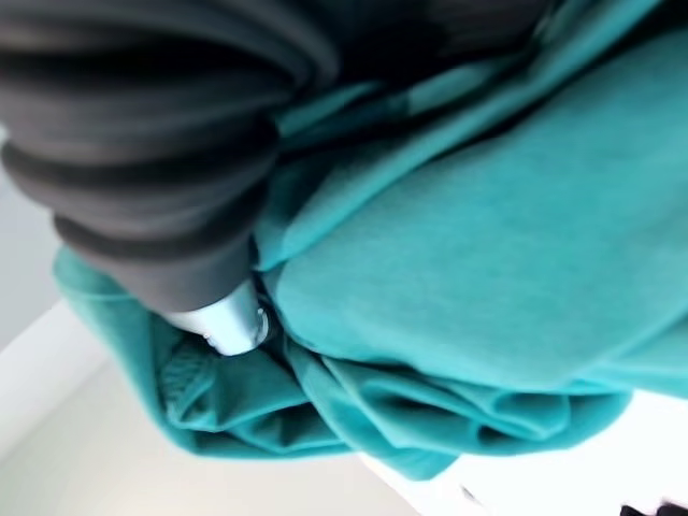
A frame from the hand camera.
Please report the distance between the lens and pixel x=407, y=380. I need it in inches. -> 3 inches.
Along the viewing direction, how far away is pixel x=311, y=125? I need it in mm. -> 73 millimetres.
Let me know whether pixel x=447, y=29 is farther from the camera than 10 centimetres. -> No.
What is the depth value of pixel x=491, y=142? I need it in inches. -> 2 inches.
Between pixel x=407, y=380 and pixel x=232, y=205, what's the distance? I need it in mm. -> 55 millimetres.
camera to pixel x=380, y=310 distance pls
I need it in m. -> 0.07 metres.
